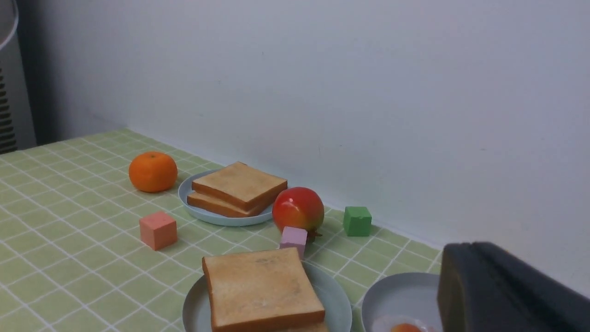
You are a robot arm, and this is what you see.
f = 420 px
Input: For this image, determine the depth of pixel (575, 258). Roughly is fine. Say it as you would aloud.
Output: Fifty-five centimetres
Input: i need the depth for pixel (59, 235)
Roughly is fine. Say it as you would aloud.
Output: Fifty-eight centimetres
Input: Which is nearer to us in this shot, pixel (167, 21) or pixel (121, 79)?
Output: Pixel (167, 21)
